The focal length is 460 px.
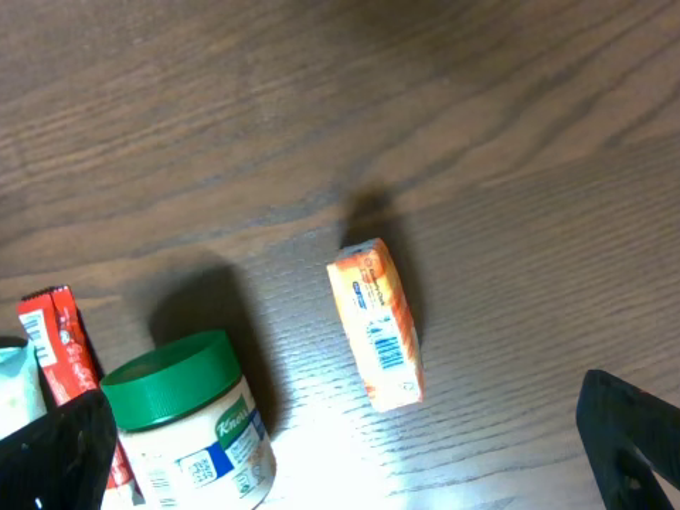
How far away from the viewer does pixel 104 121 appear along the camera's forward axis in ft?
0.838

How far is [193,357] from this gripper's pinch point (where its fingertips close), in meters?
0.138

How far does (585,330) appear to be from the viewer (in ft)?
0.840

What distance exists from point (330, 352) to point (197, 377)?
8.1 cm

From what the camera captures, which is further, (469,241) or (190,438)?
(469,241)

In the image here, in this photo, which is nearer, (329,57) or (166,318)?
(329,57)

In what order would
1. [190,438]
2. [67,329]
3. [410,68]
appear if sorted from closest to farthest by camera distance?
[190,438]
[410,68]
[67,329]

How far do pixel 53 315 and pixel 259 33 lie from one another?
20.0 centimetres

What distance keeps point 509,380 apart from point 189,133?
0.747 feet

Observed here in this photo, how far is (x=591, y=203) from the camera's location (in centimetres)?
24.7

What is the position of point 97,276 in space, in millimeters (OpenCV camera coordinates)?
(-143, 13, 267)

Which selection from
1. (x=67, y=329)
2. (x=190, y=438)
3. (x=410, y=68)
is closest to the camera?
(x=190, y=438)

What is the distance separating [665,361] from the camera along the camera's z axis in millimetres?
256

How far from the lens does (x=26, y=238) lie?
26.7 cm

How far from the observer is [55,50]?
0.252m

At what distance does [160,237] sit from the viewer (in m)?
0.262

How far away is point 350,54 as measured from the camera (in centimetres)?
24.4

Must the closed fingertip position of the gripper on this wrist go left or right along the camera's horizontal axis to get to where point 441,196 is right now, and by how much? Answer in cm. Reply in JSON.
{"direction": "right", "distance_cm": 5.6}

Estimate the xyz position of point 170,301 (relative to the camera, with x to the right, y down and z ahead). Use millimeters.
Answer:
(-99, 27, 267)

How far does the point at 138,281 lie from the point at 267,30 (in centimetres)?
15.9

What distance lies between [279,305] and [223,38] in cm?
15.0

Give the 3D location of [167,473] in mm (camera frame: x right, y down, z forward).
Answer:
(-79, 100, 208)

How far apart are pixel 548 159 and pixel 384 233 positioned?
9.6 centimetres

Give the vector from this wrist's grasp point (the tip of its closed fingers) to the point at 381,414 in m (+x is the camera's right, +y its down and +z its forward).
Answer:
(0.026, 0.059, 0.174)

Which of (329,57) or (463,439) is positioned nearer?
(329,57)

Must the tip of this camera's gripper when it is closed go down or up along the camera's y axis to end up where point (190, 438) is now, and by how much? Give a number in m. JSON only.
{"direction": "down", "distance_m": 0.049}

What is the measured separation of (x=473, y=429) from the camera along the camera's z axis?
0.876ft
